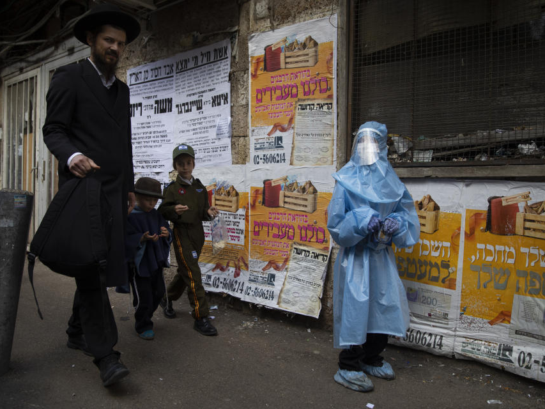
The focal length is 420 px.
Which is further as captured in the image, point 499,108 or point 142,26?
point 142,26

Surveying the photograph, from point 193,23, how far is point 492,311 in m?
4.12

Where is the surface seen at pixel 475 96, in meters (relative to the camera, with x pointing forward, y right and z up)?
(3.16, 1.53, 0.81)

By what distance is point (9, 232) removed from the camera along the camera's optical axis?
2612mm

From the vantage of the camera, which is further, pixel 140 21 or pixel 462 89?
pixel 140 21

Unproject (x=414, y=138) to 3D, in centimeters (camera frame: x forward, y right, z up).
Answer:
(341, 116, 53)

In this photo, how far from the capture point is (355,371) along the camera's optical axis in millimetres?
2680

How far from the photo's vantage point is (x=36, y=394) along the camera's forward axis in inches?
97.3

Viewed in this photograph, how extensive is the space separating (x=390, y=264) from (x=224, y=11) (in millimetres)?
3230

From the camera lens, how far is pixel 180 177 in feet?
12.0

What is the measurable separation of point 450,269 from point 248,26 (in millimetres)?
2981

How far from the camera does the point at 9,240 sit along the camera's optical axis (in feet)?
8.58

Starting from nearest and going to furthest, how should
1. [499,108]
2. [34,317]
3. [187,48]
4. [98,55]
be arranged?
[98,55]
[499,108]
[34,317]
[187,48]

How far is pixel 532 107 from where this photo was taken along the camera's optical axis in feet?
9.63

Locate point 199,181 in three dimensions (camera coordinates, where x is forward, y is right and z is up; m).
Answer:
(3.80, -0.67, 0.21)

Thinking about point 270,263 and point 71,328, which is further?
point 270,263

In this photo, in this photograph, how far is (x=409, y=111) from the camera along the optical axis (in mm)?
3428

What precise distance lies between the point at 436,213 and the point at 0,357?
3.15 meters

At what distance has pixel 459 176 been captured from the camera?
10.0 ft

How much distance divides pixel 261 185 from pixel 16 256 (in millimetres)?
2149

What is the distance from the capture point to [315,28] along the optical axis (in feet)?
12.1

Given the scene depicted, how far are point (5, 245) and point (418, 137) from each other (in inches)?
121

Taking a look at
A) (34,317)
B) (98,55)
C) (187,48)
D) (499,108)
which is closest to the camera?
(98,55)
